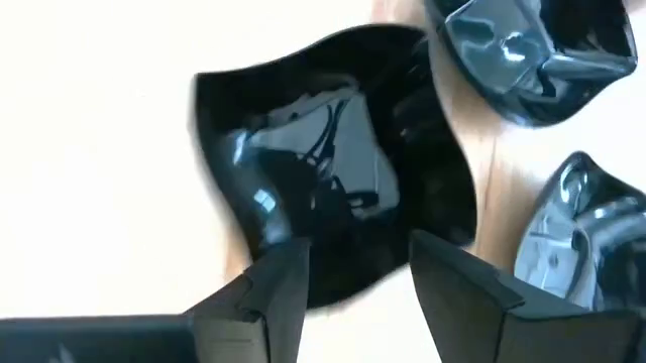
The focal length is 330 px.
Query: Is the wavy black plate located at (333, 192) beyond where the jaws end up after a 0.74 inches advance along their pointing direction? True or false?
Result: True.
